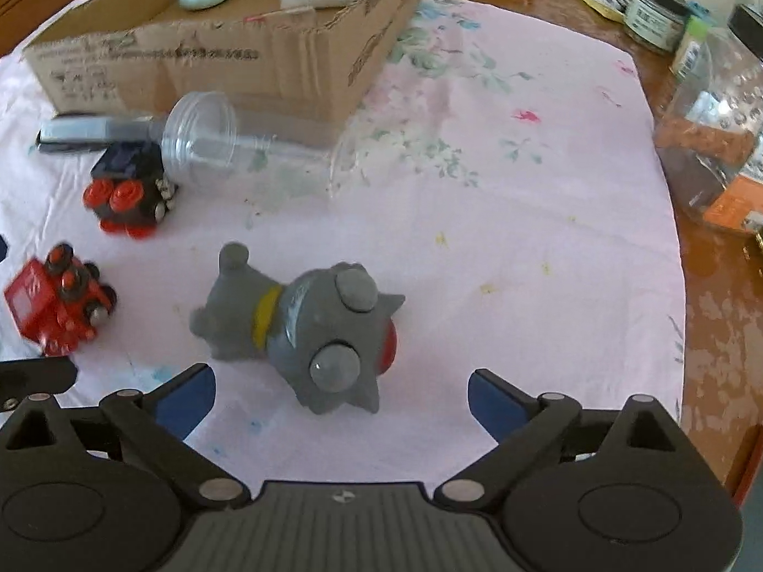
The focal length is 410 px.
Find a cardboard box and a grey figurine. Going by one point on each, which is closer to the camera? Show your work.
Cardboard box: pixel (129, 50), depth ≈ 18.9 cm
Grey figurine: pixel (324, 329), depth ≈ 13.5 cm
Depths: 13.5 < 18.9
Answer: grey figurine
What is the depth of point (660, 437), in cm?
6.4
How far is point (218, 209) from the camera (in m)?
0.21
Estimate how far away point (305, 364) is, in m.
0.13
